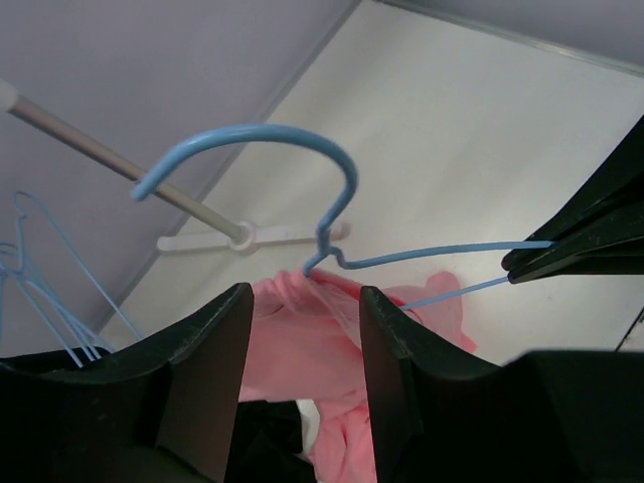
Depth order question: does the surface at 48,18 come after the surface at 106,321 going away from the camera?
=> No.
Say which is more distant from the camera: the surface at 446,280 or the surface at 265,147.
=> surface at 265,147
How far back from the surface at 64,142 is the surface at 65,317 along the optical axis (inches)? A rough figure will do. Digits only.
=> 13
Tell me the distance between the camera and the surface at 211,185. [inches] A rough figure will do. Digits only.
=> 32
